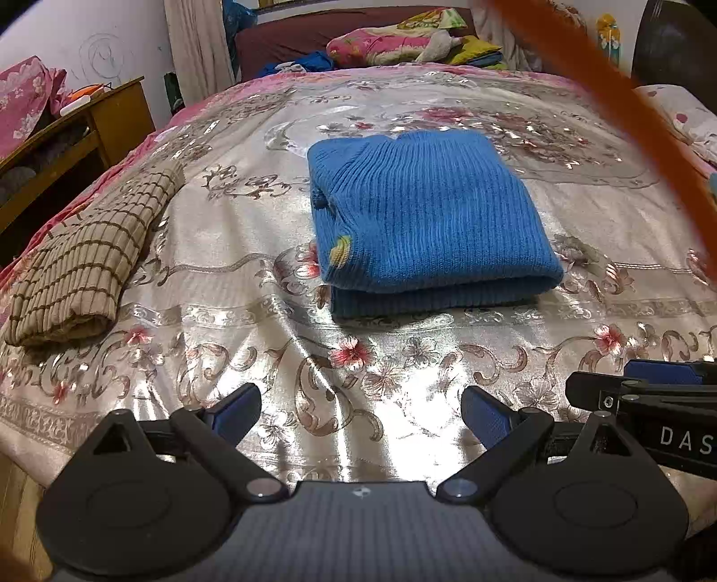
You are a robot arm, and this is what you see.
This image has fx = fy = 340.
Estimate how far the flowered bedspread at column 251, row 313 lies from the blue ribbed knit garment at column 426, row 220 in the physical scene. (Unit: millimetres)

141 millimeters

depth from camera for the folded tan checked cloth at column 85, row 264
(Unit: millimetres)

232 millimeters

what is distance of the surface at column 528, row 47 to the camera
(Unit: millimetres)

1379 millimeters

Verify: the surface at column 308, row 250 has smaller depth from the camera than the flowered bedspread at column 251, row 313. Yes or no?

No

